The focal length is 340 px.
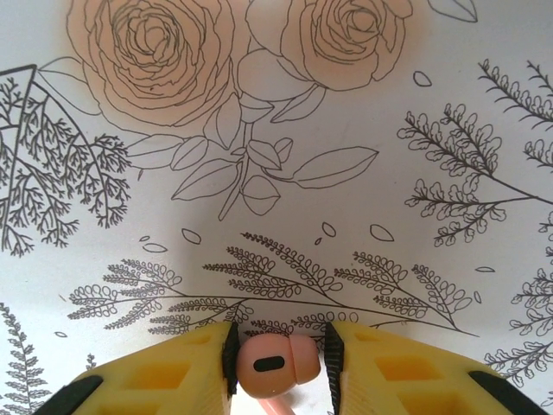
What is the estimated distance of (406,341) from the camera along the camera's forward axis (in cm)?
7.5

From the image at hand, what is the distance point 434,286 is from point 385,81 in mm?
53

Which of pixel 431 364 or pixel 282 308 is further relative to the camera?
pixel 282 308

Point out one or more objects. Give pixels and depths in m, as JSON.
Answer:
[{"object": "pink earbud", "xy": [275, 367], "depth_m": 0.084}]

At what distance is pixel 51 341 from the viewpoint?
3.72 inches

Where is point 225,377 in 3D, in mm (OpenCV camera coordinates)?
(-12, 39, 77)

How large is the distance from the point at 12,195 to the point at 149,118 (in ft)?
0.135

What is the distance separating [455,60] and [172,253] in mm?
81

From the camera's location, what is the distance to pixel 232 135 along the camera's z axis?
0.258 feet

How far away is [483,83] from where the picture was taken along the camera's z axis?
0.075 metres

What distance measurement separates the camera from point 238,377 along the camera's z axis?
87 mm

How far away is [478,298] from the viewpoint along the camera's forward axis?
8.8cm

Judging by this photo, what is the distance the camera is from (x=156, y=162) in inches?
3.18

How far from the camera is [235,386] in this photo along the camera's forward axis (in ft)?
0.285

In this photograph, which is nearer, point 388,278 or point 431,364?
point 431,364

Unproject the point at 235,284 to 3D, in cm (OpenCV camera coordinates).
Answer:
(-1.1, 2.0, 8.9)

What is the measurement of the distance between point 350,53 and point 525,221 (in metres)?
0.060
